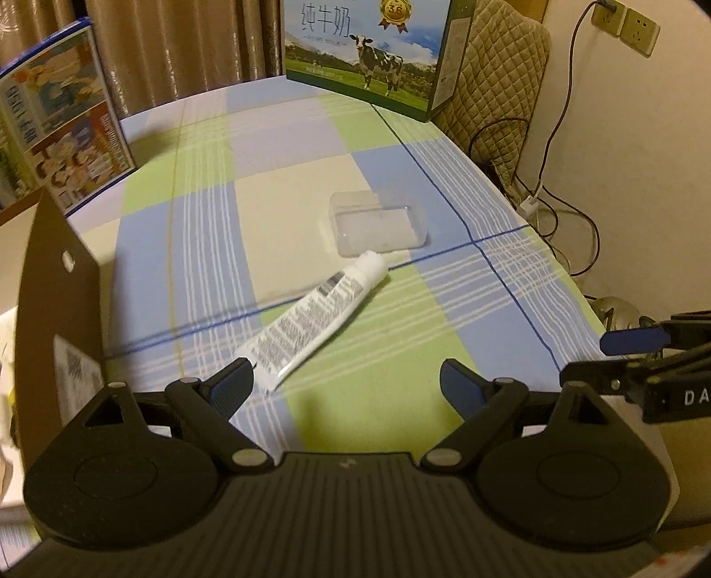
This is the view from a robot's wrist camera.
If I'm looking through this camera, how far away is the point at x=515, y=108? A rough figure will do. 66 centimeters.
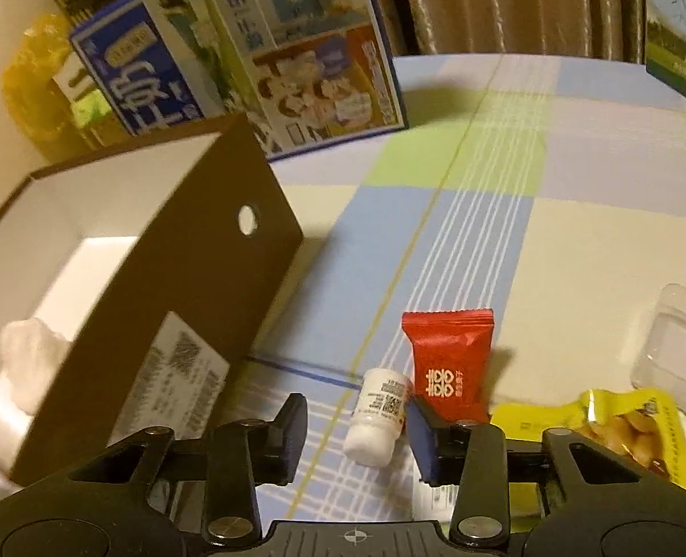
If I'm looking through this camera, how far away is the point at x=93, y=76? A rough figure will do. 33 centimeters.
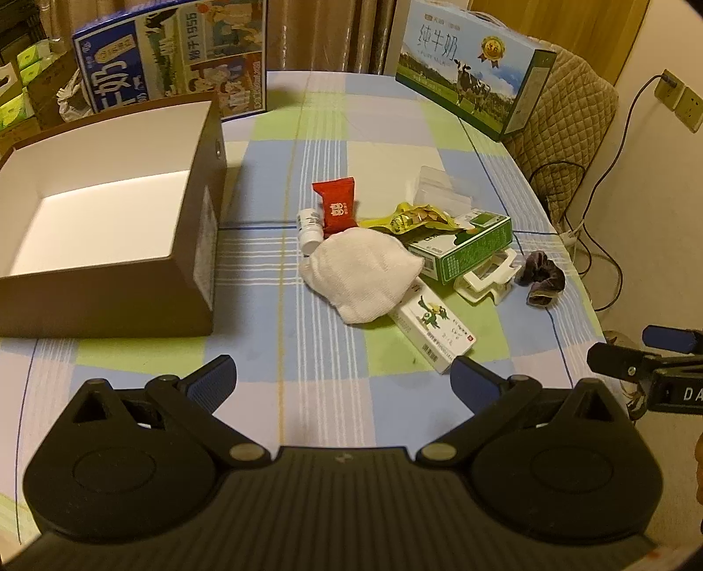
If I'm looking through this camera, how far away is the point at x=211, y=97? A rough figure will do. 31 centimeters.
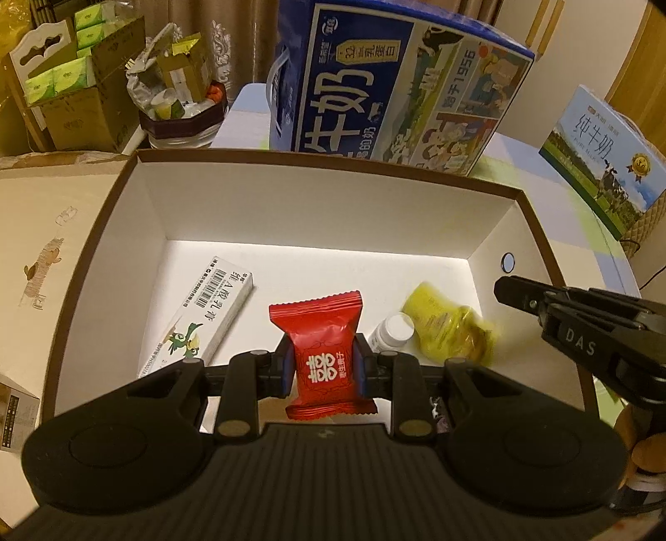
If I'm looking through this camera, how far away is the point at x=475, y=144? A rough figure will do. 36 centimeters.
